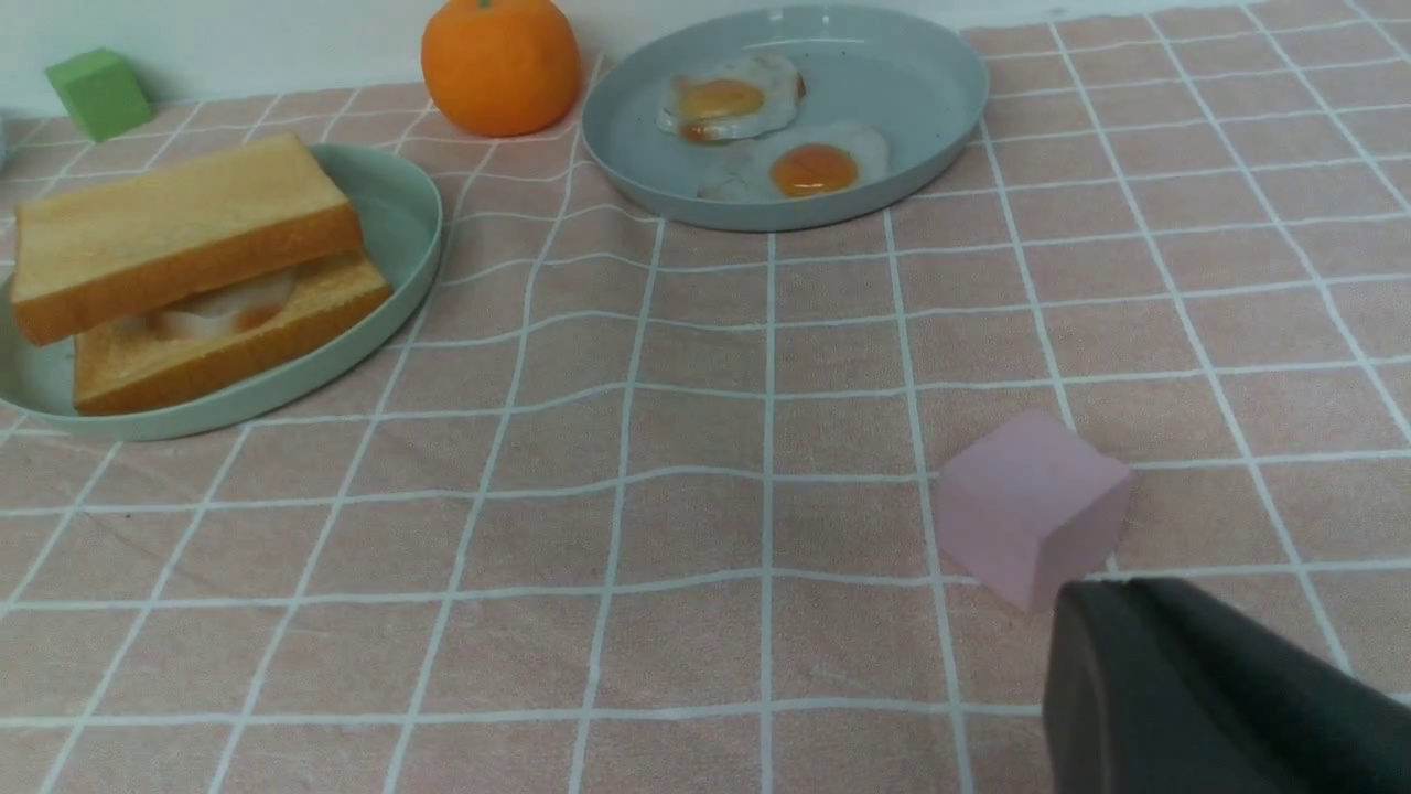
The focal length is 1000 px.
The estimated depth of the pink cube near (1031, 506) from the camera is 250 millimeters.
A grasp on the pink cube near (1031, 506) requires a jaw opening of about 50 millimeters.
